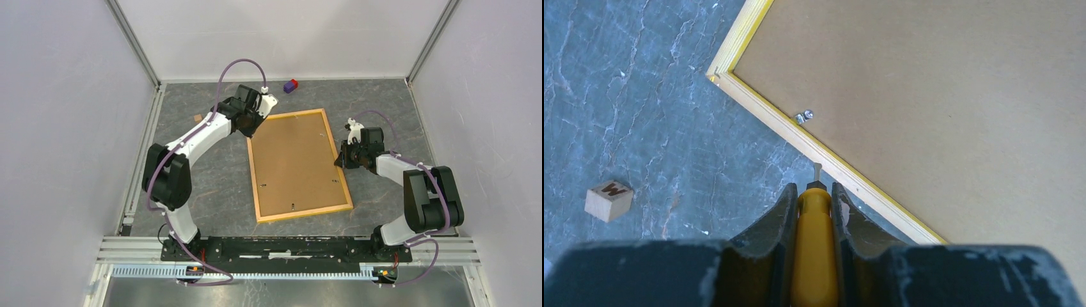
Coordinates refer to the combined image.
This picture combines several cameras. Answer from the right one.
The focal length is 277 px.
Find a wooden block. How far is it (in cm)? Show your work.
Position in the image: (608, 200)
Edges: (599, 218), (617, 181)
Apparent span = √((617 - 599)² + (218 - 181)²) = 41 px
True span ≈ 4.3 cm
Depth = focal length × true span / apparent span = 277 × 4.3 / 41 = 29.1 cm
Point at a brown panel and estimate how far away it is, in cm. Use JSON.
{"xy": [953, 96], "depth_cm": 21.5}
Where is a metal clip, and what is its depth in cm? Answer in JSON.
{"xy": [804, 117], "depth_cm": 24.4}
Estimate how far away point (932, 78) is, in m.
0.214
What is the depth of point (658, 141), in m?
0.291
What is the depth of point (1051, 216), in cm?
22.6
